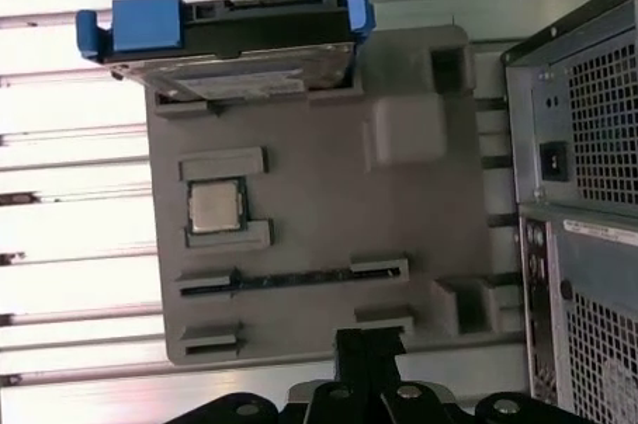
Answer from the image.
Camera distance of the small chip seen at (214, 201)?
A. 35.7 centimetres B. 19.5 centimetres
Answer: A
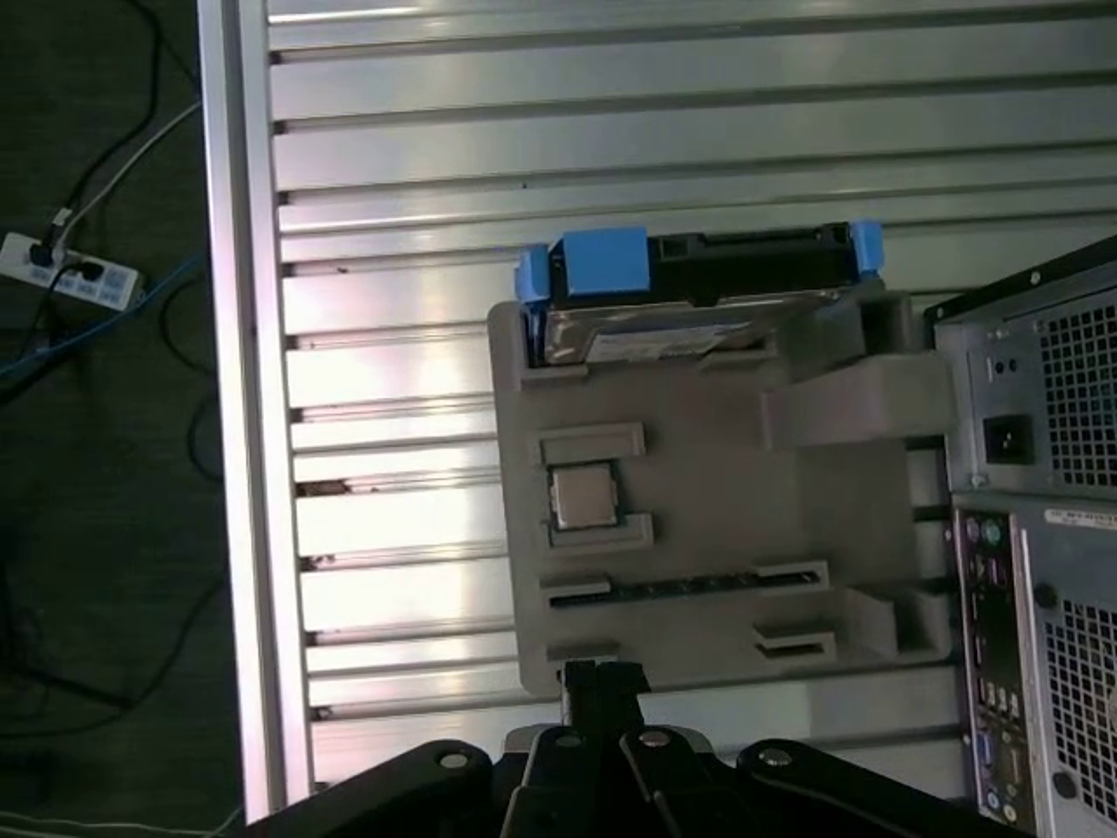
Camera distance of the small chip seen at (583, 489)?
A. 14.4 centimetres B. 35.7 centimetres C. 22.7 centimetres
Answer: B
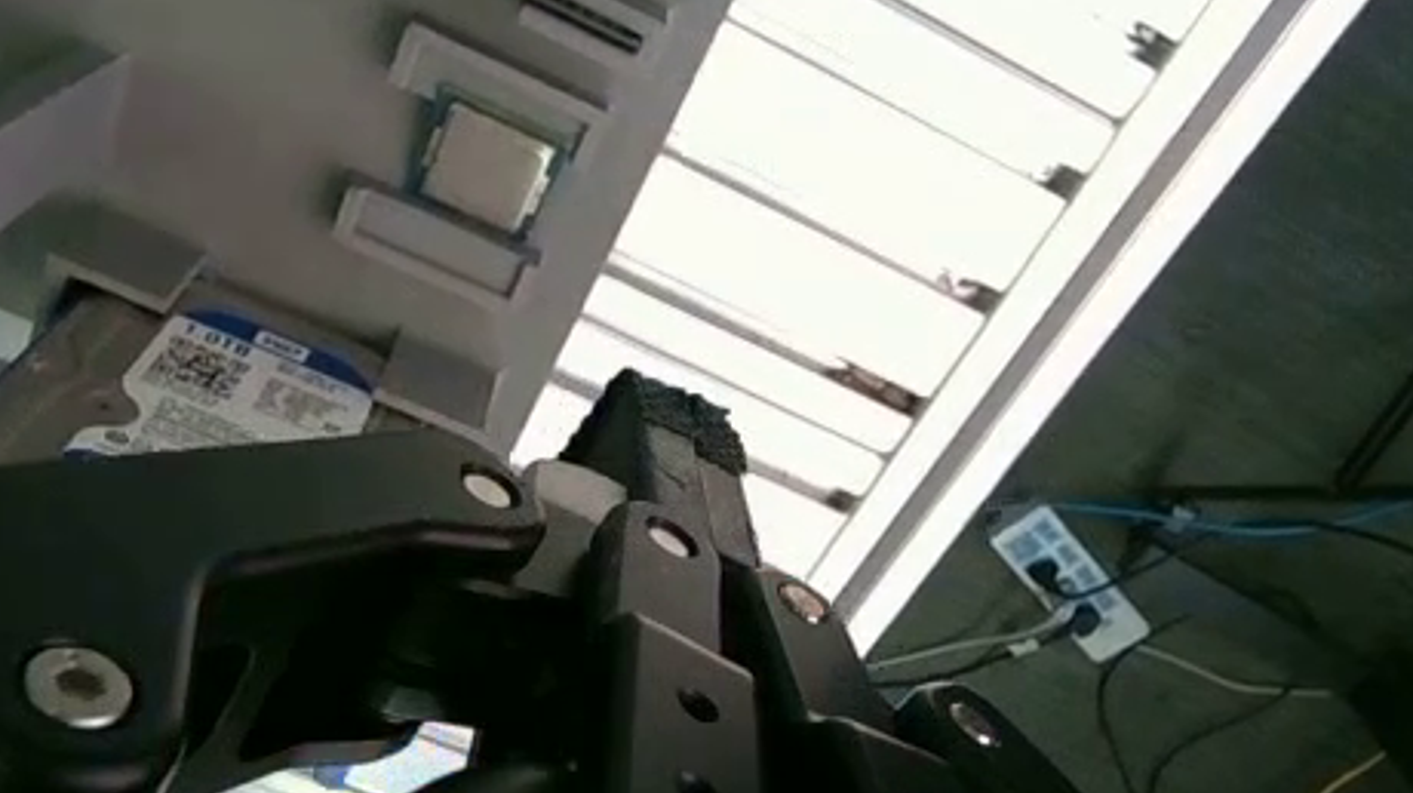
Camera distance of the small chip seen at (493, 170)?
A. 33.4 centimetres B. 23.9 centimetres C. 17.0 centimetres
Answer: A
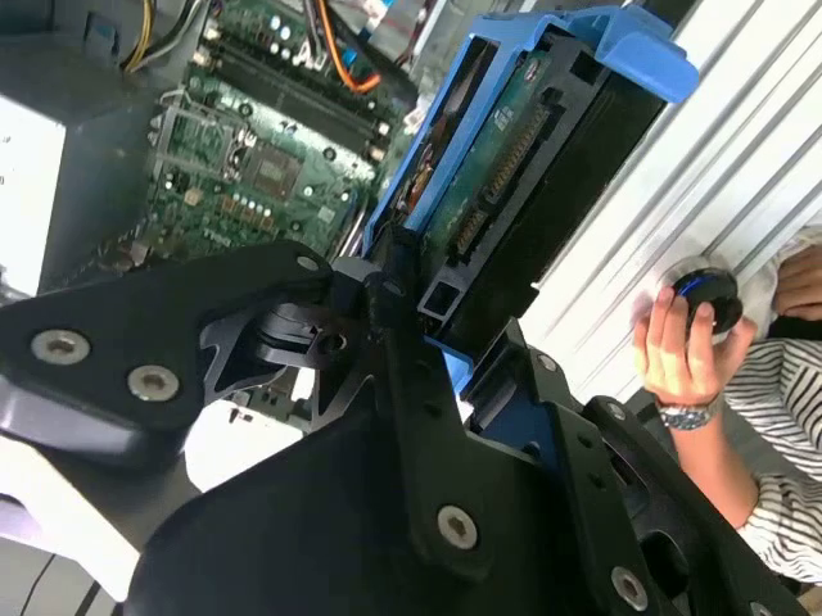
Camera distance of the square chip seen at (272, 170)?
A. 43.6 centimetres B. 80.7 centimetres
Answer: A
